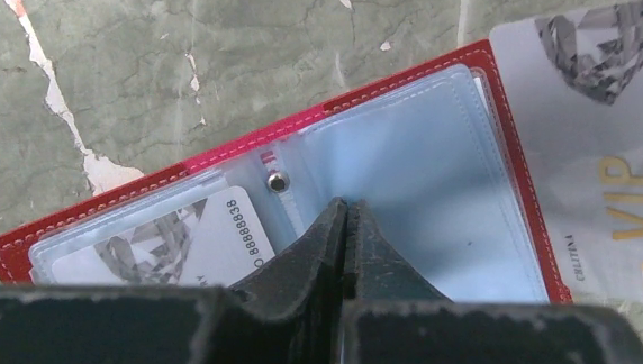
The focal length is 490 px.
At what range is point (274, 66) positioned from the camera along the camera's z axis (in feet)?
0.47

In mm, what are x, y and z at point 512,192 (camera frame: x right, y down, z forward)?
(60, 3, 147)

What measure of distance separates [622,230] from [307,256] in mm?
81

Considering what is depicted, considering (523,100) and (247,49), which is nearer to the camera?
(523,100)

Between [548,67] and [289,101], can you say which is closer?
[548,67]

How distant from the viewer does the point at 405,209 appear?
14.8 cm

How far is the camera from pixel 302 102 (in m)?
0.15

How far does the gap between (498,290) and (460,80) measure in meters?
0.07

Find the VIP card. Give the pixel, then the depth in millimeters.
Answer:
[635, 138], 100 millimeters

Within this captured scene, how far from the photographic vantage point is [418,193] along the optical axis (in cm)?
14.6

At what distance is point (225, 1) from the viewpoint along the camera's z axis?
0.446ft

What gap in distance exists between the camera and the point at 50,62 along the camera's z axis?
136 mm

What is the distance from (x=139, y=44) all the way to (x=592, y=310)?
133 millimetres

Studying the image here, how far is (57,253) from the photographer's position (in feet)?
0.45

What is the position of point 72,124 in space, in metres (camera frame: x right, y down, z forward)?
(-0.069, -0.016, 0.141)

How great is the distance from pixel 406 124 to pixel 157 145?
72 millimetres

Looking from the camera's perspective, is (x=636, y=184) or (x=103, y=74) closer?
(x=636, y=184)

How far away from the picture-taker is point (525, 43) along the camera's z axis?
106 mm
